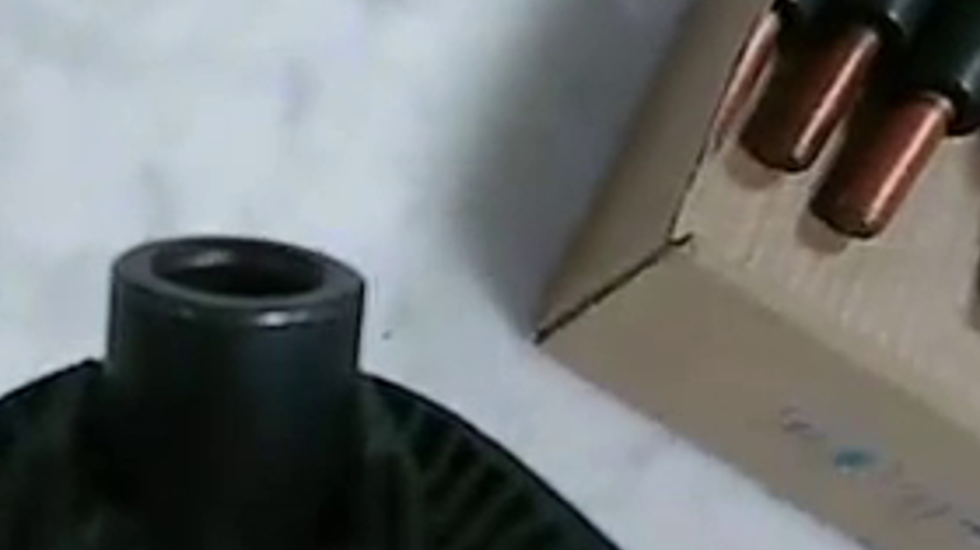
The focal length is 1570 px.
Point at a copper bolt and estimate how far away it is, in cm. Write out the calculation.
Pixel: (866, 190)
Edges: (837, 231), (926, 96)
Size in the image = sqrt((926 - 837)^2 + (231 - 96)^2) = 162 px
Actual size ≈ 3.0 cm
Distance = focal length * actual size / size in the image = 1570 * 3.0 / 162 = 29.1 cm
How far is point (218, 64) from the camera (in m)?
0.272
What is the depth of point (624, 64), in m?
0.289
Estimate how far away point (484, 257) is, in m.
0.269
